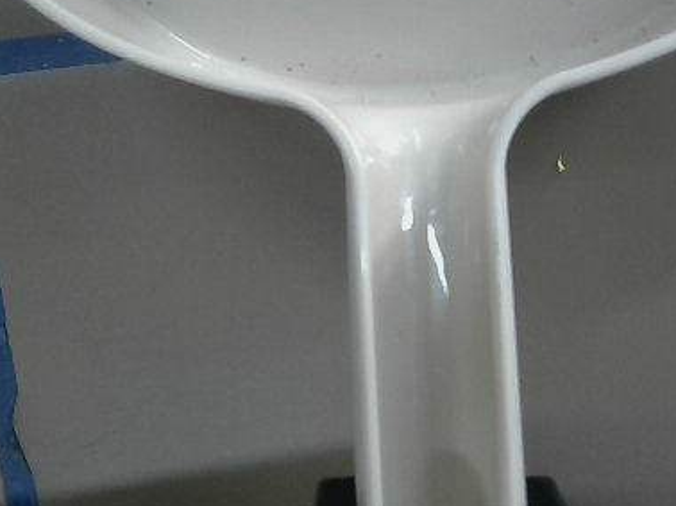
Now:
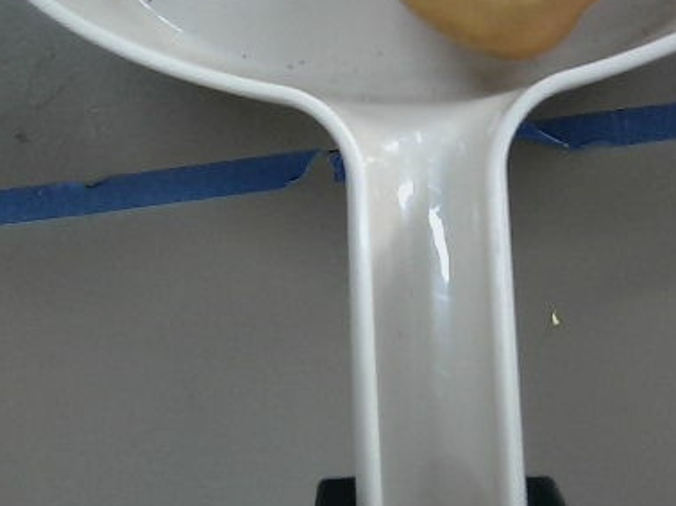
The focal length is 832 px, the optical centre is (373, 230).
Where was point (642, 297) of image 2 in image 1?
[646, 147]
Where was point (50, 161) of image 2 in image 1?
hidden
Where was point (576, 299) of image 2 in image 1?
[582, 149]
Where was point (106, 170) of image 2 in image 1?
hidden
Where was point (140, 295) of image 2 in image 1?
[159, 143]
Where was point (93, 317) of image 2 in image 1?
[114, 164]
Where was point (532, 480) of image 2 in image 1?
on the gripper
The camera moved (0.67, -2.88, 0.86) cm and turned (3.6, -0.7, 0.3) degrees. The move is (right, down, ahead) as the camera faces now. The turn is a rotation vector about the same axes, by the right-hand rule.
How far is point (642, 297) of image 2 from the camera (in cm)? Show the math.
Match in image 1: (646, 147)
Lens distortion: small
Corrected for the turn = (646, 147) rotated by (-3.6, 0.7, -0.3) degrees = (656, 198)
Parallax in y = 198 - 297 = -99 px
Pixels from centre = 198 - 230 = -32 px
Depth = (focal length * move down - pixels from centre * move ahead) / parallax = (832 * (-2.88) - (-32) * 0.86) / (-99) = (-2396.16 - (-27.52)) / (-99) = -2368.64 / (-99) = 23.9 cm
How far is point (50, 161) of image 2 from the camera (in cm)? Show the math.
Match in image 1: hidden, so can't triangulate
Depth ~ 23.7 cm
